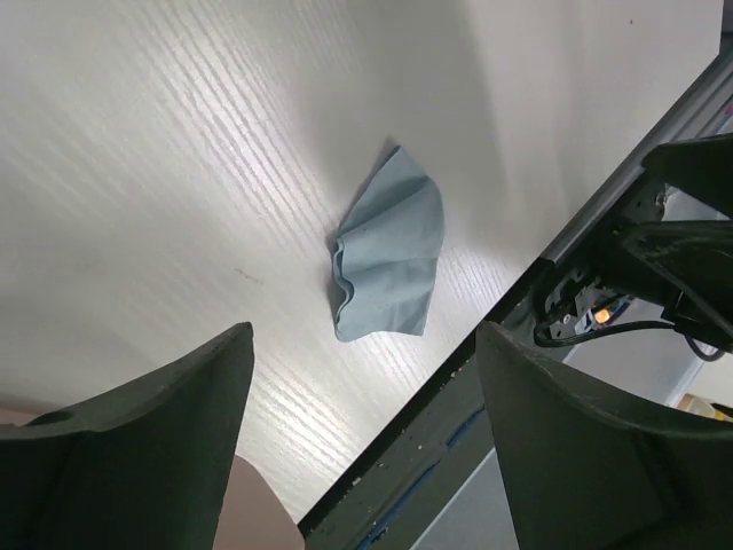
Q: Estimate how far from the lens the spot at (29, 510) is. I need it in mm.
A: 55
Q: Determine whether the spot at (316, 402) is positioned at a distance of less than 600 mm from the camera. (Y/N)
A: Y
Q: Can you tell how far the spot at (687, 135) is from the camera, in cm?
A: 45.6
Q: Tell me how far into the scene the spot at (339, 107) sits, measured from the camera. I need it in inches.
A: 8.4
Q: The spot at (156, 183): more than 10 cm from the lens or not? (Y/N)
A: Y
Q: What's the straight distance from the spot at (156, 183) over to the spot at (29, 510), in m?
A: 0.144
